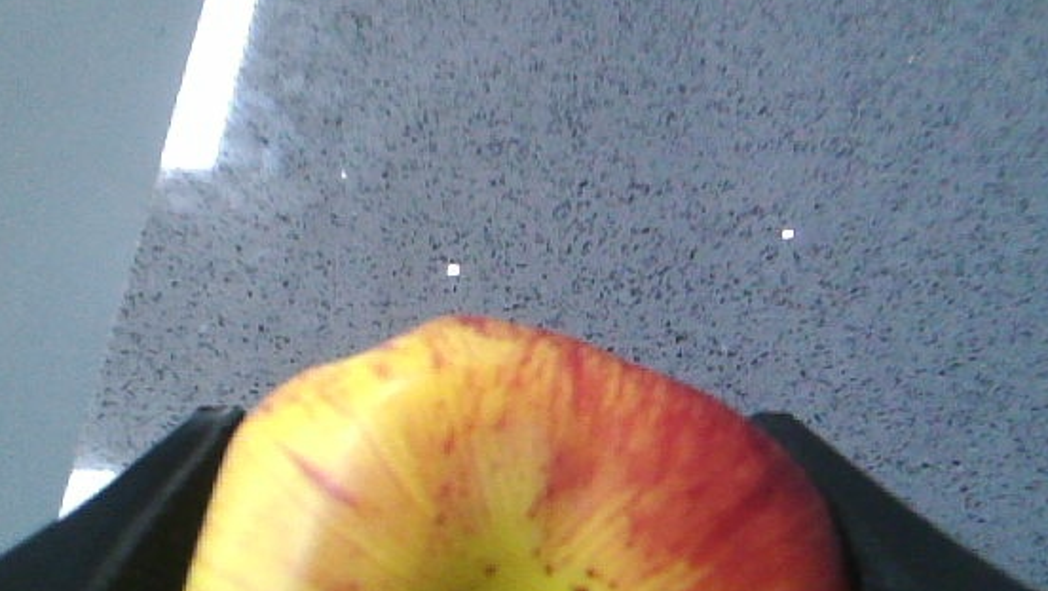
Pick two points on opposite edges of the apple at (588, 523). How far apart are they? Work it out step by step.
True size ≈ 5.8 cm
Endpoints: (205, 523), (830, 523)
Apparent size = 830 − 205 = 625 px
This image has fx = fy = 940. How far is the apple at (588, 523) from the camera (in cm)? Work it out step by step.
Distance from the camera = focal length × true size ÷ apparent size = 940 × 5.8 ÷ 625 = 8.7 cm
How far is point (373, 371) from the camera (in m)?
0.089
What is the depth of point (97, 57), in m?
1.628
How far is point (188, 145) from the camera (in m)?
0.414
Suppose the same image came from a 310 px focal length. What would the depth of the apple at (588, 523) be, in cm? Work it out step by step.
Distance from the camera = focal length × true size ÷ apparent size = 310 × 5.8 ÷ 625 = 2.9 cm
